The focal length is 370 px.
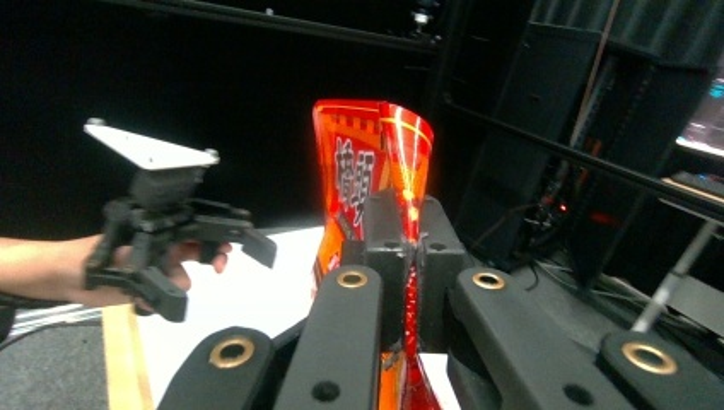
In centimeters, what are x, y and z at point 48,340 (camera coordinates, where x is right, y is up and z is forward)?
(-97.6, -42.6, 115.1)

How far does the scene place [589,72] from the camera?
4.664 feet

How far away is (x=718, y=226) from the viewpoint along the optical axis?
132.5 cm

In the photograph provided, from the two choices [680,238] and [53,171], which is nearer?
[53,171]

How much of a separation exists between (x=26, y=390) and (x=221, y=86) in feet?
3.348

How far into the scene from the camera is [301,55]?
1278mm

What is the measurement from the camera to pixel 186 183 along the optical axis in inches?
12.62

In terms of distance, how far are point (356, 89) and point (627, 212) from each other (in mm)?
1199

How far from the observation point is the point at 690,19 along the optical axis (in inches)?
66.58

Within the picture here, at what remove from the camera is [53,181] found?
112.3 centimetres

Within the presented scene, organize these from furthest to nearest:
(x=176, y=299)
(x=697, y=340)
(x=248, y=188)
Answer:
(x=697, y=340)
(x=248, y=188)
(x=176, y=299)

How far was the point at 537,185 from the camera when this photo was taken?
1583 millimetres

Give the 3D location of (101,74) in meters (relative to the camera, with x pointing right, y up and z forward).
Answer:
(-0.725, 0.363, 1.029)

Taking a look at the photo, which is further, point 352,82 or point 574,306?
point 574,306

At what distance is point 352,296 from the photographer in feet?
0.221

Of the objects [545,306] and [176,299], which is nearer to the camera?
[176,299]

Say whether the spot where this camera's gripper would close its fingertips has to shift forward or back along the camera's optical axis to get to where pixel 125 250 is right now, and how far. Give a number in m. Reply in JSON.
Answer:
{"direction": "forward", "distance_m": 0.174}

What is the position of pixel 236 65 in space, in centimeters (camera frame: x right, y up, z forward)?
(-40.1, 44.6, 119.0)

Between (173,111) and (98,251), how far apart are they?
1.029 meters

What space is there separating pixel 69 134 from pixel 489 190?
1.575 m

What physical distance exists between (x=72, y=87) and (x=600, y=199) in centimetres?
214.6

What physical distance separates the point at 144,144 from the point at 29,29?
971mm

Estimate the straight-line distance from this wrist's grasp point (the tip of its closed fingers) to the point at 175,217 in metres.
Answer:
0.257

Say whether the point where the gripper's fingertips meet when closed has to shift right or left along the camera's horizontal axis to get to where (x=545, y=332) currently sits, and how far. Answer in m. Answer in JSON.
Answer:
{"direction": "right", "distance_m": 0.020}

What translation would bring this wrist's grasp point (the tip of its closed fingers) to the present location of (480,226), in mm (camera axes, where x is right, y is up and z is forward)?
(559, -98, 1654)

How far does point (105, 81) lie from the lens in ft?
3.415

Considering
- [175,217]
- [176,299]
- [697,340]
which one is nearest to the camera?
[176,299]
